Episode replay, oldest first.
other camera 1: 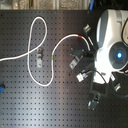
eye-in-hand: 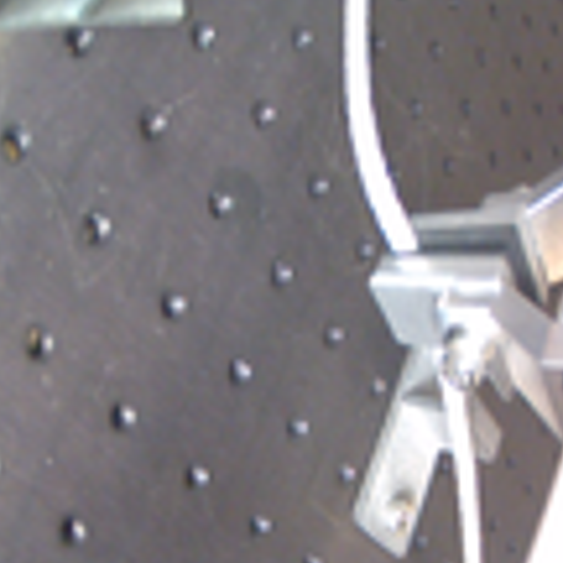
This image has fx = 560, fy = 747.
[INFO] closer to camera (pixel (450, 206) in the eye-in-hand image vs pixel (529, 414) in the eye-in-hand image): Pixel (450, 206) in the eye-in-hand image.
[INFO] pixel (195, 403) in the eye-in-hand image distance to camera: 5.8 in.
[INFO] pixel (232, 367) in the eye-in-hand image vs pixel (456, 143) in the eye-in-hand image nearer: Pixel (232, 367) in the eye-in-hand image.
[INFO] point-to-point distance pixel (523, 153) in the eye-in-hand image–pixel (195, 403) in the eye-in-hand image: 7.6 in.
